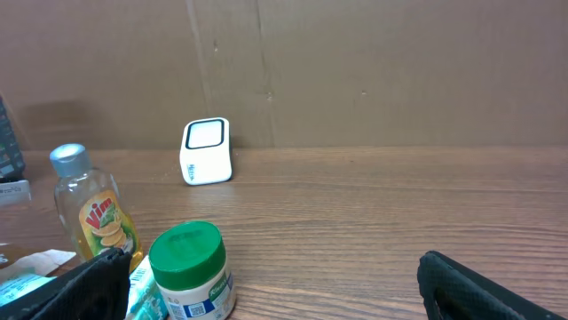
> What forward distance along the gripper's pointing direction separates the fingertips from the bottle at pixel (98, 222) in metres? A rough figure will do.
About 0.18 m
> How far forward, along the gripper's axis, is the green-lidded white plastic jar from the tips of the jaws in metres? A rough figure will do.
About 0.12 m
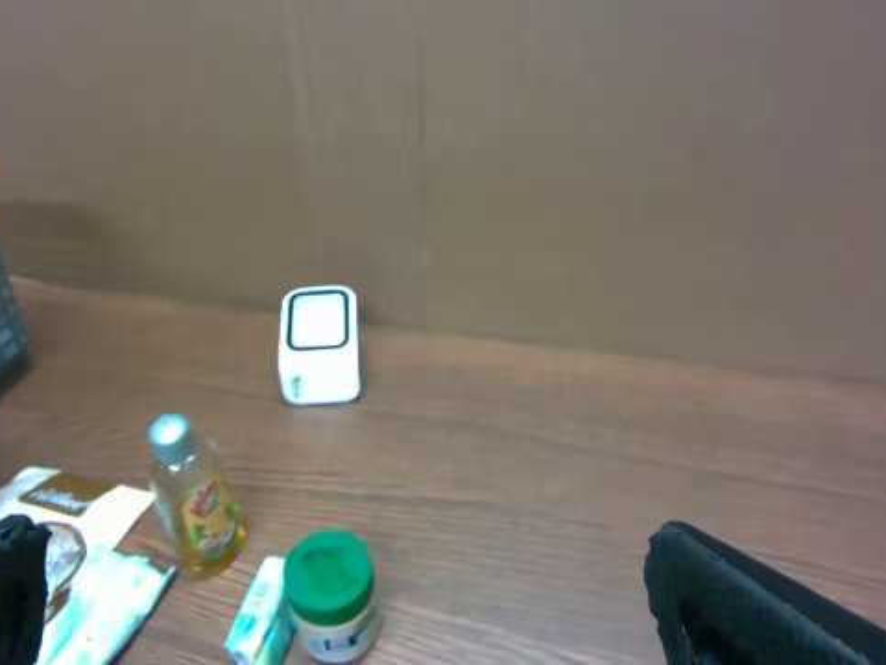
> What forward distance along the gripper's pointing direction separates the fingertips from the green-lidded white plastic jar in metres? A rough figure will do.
About 0.26 m
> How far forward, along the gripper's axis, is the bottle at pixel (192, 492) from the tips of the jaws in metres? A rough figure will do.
About 0.31 m
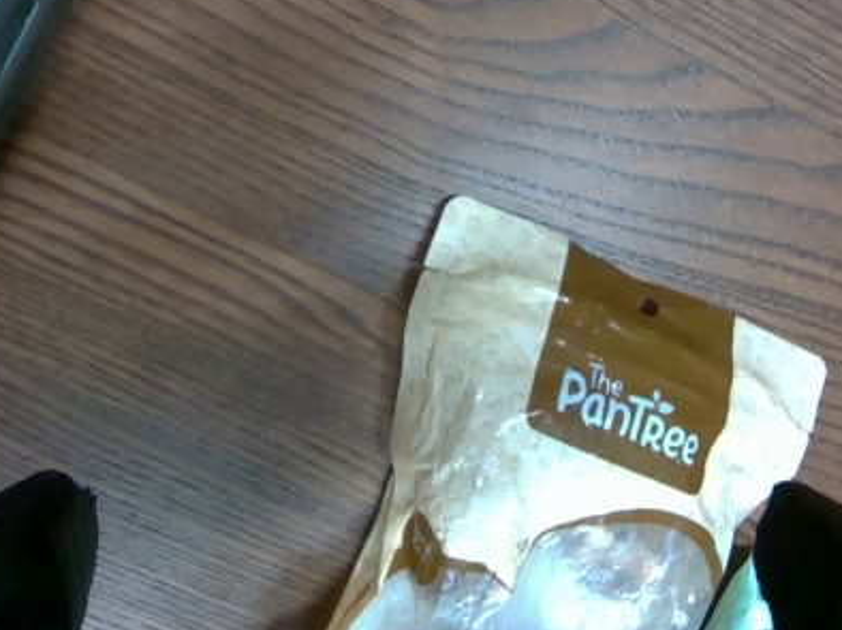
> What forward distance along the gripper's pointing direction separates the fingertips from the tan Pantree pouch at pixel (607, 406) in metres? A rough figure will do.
About 0.10 m
